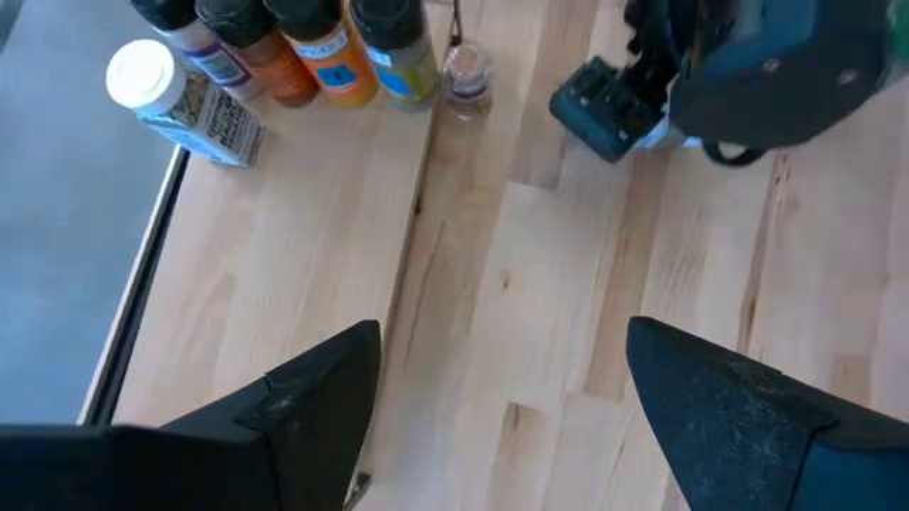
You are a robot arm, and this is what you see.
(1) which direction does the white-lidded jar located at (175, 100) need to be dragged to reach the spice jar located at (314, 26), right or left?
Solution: Right
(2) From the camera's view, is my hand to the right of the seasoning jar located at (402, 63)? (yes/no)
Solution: Yes
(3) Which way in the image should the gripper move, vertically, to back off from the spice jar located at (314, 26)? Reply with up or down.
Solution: Down
